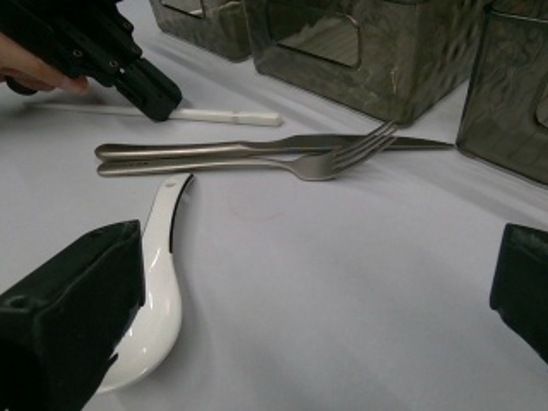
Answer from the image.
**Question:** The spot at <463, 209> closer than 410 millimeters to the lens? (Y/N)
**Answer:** Y

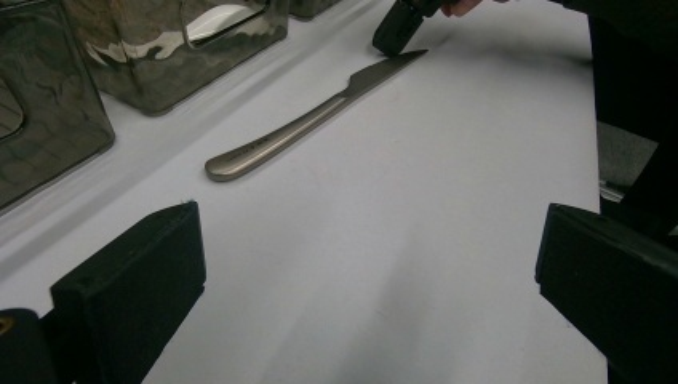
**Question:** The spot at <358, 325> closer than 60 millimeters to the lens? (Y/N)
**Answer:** N

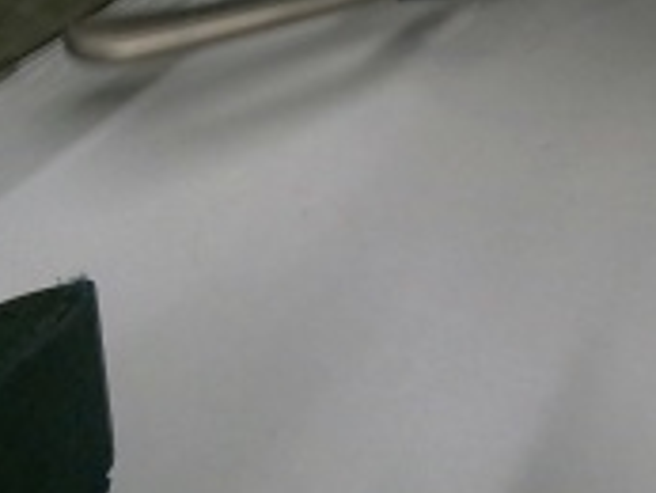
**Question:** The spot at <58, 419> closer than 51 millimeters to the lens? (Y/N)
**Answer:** N

